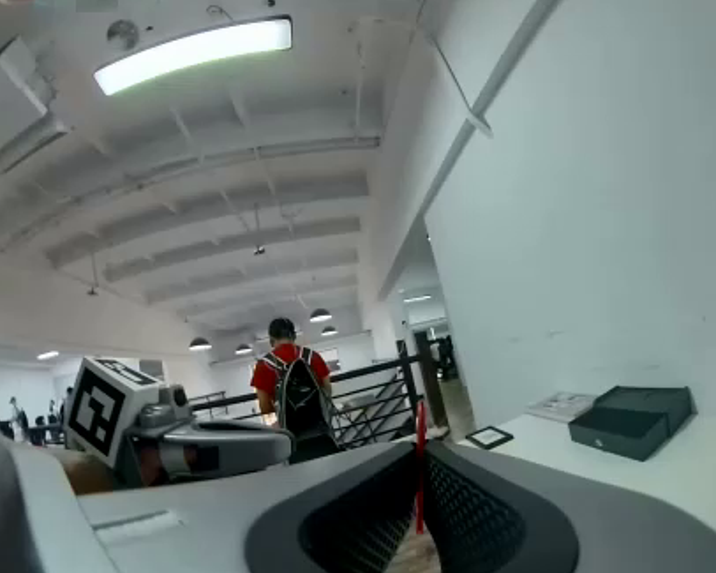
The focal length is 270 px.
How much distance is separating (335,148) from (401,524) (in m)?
3.189

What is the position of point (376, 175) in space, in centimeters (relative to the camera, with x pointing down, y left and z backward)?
(-138.4, -19.2, -324.2)

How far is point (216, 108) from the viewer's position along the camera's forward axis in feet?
7.298

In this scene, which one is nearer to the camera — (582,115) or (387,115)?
(582,115)

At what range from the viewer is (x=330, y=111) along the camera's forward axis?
8.206ft

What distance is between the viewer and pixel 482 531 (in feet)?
0.171

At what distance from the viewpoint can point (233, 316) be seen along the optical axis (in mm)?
5815

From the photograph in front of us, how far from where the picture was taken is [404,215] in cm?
236.4

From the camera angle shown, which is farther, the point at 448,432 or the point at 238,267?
the point at 238,267

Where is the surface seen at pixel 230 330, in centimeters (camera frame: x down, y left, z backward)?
(91.7, 284.4, -581.0)

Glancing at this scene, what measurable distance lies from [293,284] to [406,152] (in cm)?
413.3

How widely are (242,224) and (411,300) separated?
293.5 centimetres

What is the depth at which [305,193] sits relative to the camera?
12.465 feet

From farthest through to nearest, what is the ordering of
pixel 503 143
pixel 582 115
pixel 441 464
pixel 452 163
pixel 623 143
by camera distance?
pixel 452 163 > pixel 503 143 > pixel 582 115 > pixel 623 143 > pixel 441 464

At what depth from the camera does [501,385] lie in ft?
4.013

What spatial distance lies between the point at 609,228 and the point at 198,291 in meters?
6.087

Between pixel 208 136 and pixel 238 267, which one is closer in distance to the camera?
pixel 208 136

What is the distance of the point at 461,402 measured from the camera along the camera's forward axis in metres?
3.014

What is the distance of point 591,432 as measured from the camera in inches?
16.72

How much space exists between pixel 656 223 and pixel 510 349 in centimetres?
88.0

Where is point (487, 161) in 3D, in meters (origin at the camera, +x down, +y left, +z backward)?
(-0.618, -0.588, -1.119)

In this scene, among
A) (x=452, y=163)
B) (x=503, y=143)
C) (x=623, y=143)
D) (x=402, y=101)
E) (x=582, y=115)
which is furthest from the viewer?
(x=402, y=101)

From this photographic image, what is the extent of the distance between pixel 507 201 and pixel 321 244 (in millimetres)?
4204
